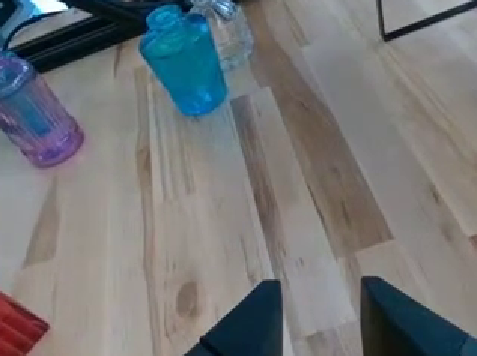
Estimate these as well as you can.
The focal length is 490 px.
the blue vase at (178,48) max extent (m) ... 0.105
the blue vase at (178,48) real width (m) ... 0.061
